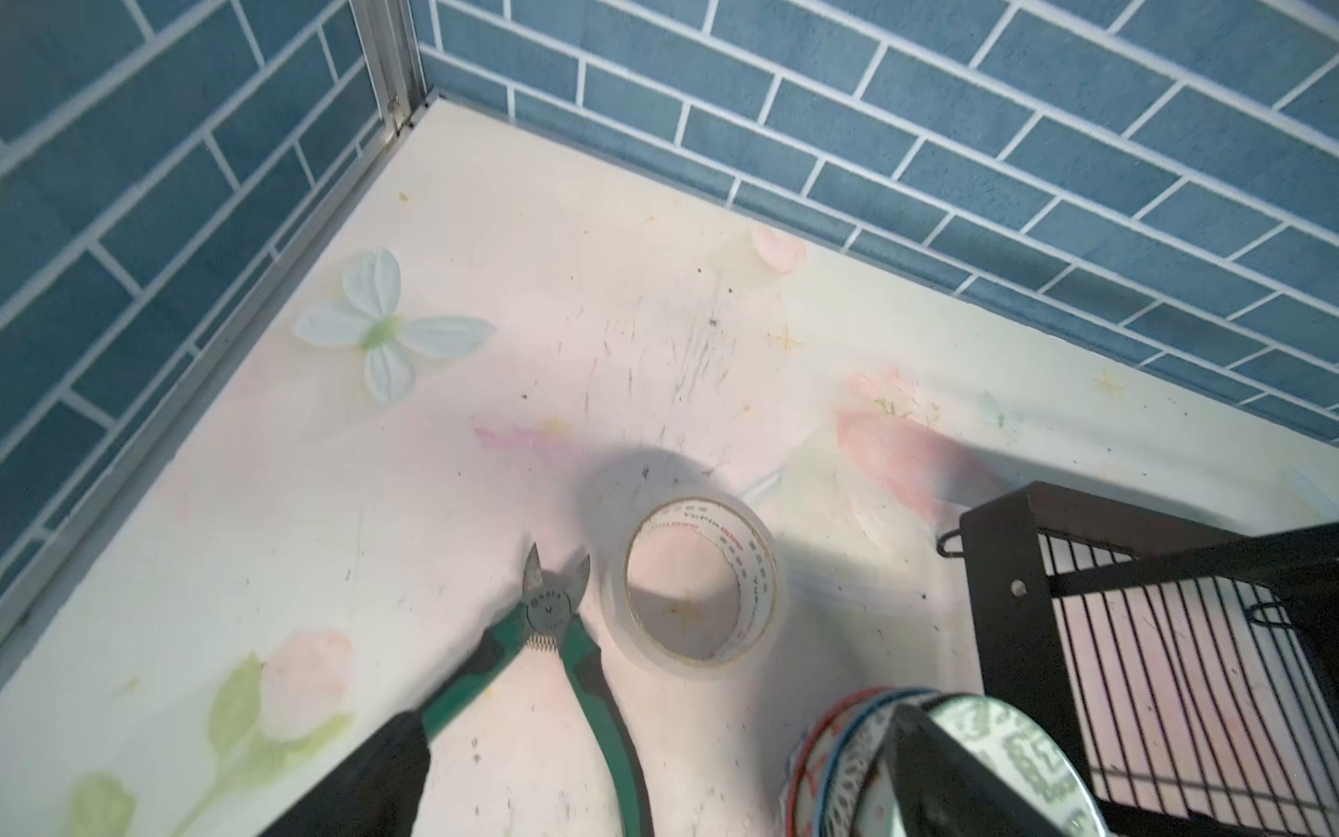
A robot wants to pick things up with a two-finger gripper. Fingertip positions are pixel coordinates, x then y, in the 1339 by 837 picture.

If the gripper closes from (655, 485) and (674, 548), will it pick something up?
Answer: Yes

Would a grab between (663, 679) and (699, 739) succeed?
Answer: No

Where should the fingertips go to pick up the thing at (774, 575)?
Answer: [[709, 628], [744, 684]]

